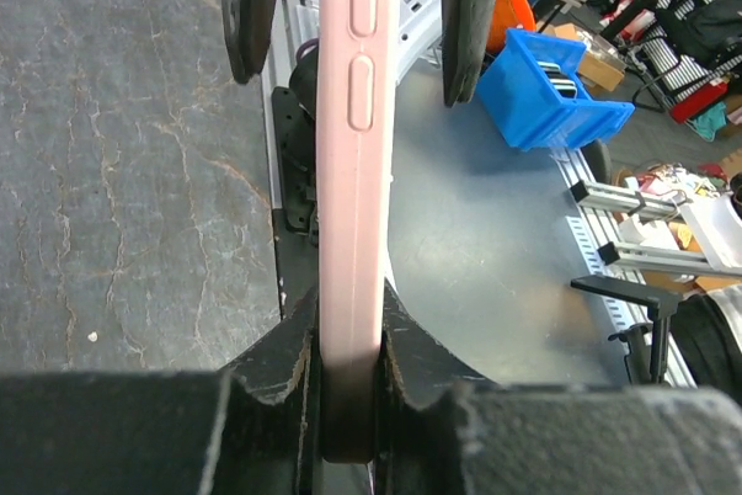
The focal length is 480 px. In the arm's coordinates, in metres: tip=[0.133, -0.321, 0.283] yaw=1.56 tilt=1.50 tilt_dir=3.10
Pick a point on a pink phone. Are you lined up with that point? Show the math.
Pink phone: pixel (355, 173)
Going straight down, the gripper lands at: (206, 446)
Gap right in the picture: about -0.027 m, after correcting for the viewing angle (in raw pixels, the point is right of the landing spot)
Gap up in the picture: about -0.017 m, after correcting for the viewing angle (in raw pixels, the point is above the landing spot)
Picture right, in the arm's axes = (cos(yaw), sin(yaw)) = (cos(1.56), sin(1.56)) = (0.011, 1.000)
Picture up, in the arm's axes = (-sin(yaw), cos(yaw)) = (-1.000, 0.011)
Move = gap right * picture right + gap up * picture up = -0.027 * (0.011, 1.000) + (-0.017) * (-1.000, 0.011) = (0.017, -0.027) m
New position = tip + move = (0.133, -0.321) + (0.017, -0.027) = (0.150, -0.348) m
Length of the move = sqrt(0.017^2 + (-0.027)^2) = 0.032 m
Lined up (within 0.02 m)? 0.032 >= 0.02, so no
